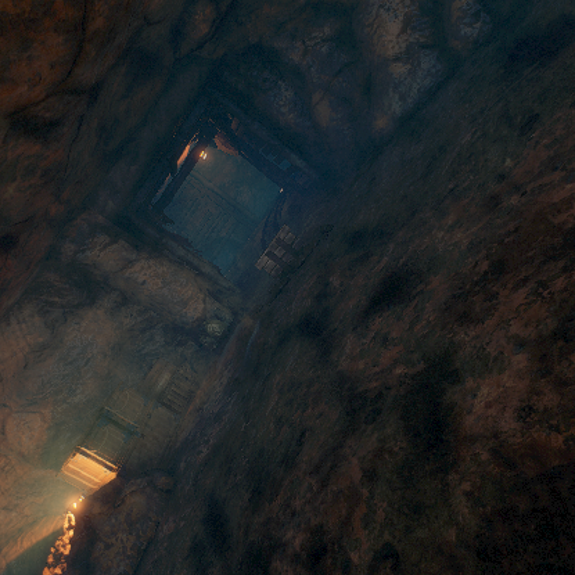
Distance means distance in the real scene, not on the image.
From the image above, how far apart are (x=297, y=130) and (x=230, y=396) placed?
8.06m

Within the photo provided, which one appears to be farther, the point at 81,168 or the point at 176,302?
the point at 176,302

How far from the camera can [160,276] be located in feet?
40.2

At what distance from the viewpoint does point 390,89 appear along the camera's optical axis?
33.5ft

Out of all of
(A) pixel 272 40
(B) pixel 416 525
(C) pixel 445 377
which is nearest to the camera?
(B) pixel 416 525

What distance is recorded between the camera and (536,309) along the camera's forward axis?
359cm

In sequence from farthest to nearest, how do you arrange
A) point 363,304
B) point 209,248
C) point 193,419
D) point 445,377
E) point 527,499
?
point 209,248 → point 193,419 → point 363,304 → point 445,377 → point 527,499

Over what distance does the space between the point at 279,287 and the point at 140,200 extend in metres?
5.77

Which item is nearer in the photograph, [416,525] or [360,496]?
[416,525]

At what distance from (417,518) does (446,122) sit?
6.93 m

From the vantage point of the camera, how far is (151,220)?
1429 centimetres

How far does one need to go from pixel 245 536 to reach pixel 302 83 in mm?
11158

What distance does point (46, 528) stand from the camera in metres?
9.14

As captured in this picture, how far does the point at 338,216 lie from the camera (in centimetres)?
999

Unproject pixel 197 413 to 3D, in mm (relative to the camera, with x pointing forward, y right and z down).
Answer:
(9722, -2078, 2901)

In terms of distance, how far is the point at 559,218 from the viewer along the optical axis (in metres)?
4.15

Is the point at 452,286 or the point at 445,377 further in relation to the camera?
the point at 452,286

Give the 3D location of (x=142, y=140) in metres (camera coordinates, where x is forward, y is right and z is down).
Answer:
(11.82, -3.91, -3.85)

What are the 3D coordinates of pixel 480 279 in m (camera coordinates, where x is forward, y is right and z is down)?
(4.49, 1.79, -0.05)

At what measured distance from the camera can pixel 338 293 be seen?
287 inches

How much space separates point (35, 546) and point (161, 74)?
11.0m

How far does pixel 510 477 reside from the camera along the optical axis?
289cm

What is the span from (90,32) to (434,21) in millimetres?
7609
